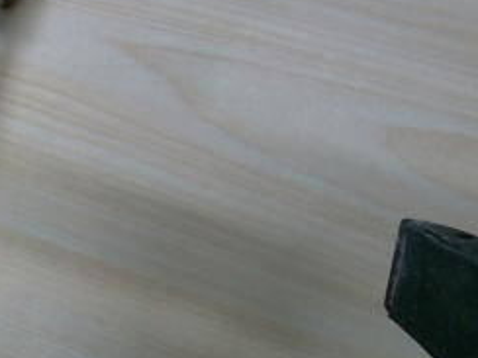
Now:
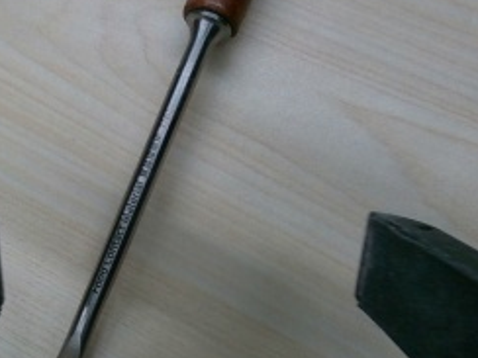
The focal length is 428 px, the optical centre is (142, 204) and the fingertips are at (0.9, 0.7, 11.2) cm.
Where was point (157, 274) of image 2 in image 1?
out of view
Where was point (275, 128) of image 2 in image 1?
[65, 76]
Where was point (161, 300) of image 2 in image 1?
out of view
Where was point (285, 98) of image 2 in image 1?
[70, 48]
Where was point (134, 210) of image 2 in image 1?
out of view
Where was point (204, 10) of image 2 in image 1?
out of view
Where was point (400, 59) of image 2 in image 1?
out of view
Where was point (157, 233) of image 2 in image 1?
out of view
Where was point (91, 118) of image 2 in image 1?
out of view
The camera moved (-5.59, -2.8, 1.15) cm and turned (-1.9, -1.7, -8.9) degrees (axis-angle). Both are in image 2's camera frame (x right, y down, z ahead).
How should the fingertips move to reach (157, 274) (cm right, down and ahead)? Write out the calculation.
Match in image 1: out of view, so can't triangulate
Estimated depth ≈ 13.5 cm
Right of the camera = (x − centre x) × depth ÷ focal length = (157 − 142) × 13.5 ÷ 428 = 0.5 cm
Down from the camera = (y − centre y) × depth ÷ focal length = (274 − 204) × 13.5 ÷ 428 = 2.2 cm
From the fingertips = (right, down, depth) − fingertips = (0.5, 2.2, 13.5) − (0.9, 0.7, 11.2) = (-0.4, 1.5, 2.3) cm
Between the fingers? no
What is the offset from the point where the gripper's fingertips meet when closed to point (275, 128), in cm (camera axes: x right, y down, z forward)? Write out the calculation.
Match in image 1: (65, 76)
Lens distortion: small
Without the rotation = (65, 76) rotated by (1.9, 1.7, 8.9) degrees = (99, 51)
Disparity in x = 99 − 275 = -176 px
Pixels from centre = 99 − 142 = -43 px
Depth = (focal length × move right − pixels from centre × move ahead) ÷ disparity = (428 × (-5.59) − (-43) × 1.15) ÷ (-176) = (-2392.52 − (-49.45)) ÷ (-176) = -2343.07 ÷ (-176) = 13.3 cm
Right of the camera = (x − centre x) × depth ÷ focal length = (275 − 142) × 13.3 ÷ 428 = 4.1 cm
Down from the camera = (y − centre y) × depth ÷ focal length = (128 − 204) × 13.3 ÷ 428 = -2.4 cm
From the fingertips = (right, down, depth) − fingertips = (4.1, -2.4, 13.3) − (0.9, 0.7, 11.2) = (3.2, -3.1, 2.1) cm
Between the fingers? no
